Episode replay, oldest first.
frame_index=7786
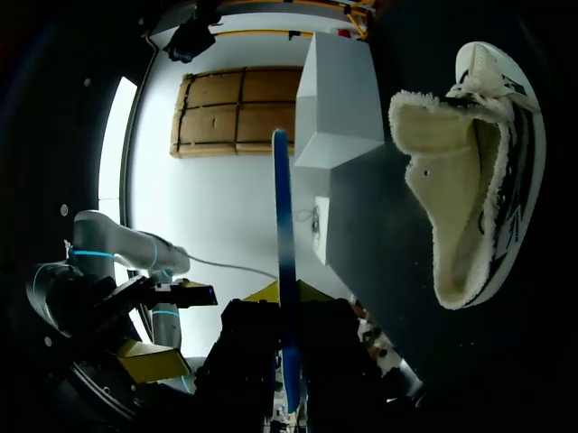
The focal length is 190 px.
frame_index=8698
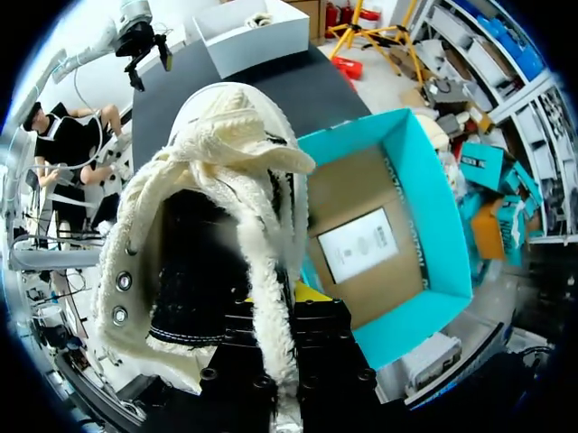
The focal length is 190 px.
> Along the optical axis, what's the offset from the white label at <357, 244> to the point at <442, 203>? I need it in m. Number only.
-0.13
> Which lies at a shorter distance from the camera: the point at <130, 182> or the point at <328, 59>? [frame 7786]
point at <328, 59>
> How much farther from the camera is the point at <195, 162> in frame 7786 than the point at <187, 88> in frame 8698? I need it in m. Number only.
0.98
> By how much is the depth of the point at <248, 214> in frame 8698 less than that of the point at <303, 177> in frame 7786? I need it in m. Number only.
1.45
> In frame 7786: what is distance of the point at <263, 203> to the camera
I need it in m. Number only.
1.52
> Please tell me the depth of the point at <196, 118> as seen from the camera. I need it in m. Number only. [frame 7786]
1.31
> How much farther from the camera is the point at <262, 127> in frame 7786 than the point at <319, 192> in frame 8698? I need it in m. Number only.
0.95
